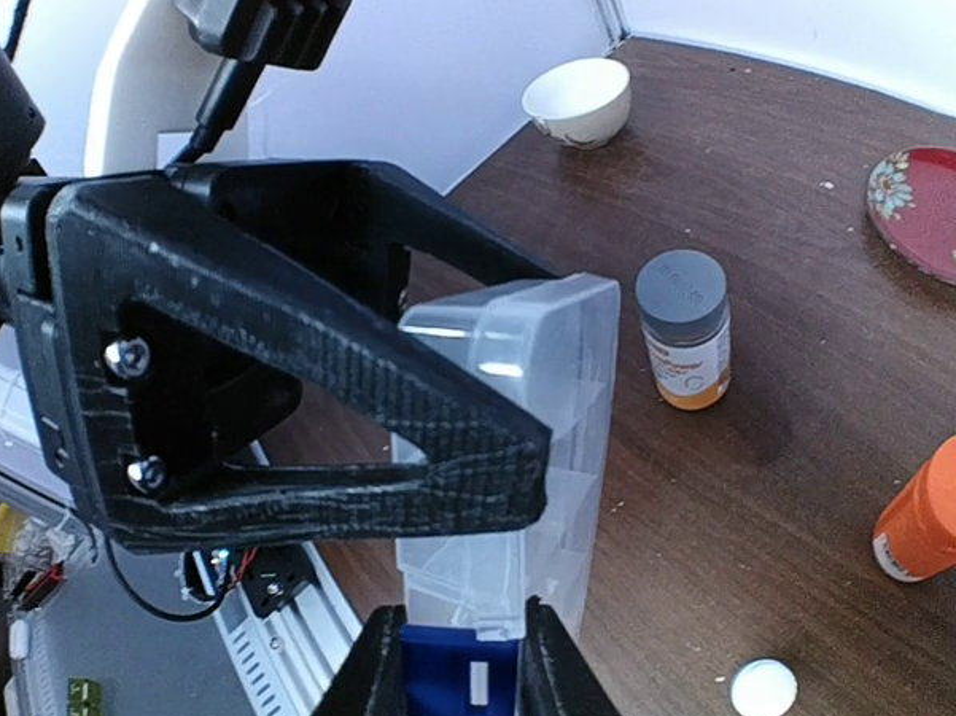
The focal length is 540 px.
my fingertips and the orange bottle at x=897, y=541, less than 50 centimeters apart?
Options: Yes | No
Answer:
Yes
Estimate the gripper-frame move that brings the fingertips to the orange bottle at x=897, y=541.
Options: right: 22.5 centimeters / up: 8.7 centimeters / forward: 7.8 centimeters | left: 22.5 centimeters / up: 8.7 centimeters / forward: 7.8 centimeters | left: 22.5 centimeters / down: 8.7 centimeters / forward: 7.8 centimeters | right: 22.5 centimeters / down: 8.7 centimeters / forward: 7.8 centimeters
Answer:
right: 22.5 centimeters / down: 8.7 centimeters / forward: 7.8 centimeters
